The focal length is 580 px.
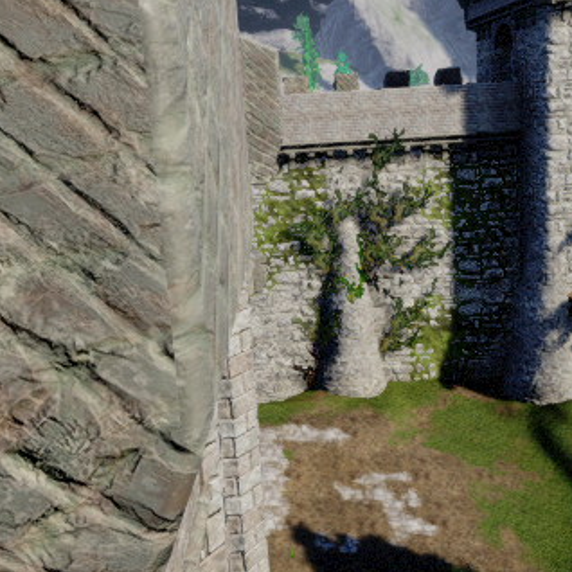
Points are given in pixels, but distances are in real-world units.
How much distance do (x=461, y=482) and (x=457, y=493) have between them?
757 millimetres

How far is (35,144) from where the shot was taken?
0.82m

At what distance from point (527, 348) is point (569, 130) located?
11060mm

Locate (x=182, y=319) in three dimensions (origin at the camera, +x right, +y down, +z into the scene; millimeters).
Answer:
(-159, 44, 921)

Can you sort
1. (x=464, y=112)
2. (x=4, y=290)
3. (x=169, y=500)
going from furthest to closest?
(x=464, y=112) → (x=169, y=500) → (x=4, y=290)

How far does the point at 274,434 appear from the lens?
29.3 meters

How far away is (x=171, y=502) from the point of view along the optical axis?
102 cm

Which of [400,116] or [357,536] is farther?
[400,116]

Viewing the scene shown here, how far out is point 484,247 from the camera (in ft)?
102

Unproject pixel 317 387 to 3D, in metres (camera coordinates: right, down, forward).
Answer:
(1.79, 5.27, 33.02)

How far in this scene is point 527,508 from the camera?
2473cm

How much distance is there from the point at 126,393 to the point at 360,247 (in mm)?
29955

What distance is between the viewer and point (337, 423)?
29809 mm

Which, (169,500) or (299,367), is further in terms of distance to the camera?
(299,367)

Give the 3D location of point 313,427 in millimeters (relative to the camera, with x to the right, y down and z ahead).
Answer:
(1419, 6568, 29643)

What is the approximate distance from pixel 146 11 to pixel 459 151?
30793 mm

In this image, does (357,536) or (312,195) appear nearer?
(357,536)

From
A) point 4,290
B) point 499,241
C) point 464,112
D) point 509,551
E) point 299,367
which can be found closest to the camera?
point 4,290

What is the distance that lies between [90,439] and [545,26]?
2935 centimetres

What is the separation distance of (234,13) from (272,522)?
24180 mm

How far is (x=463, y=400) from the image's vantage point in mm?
31686

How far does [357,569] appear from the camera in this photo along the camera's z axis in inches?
870

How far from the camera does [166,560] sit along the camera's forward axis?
1081 millimetres
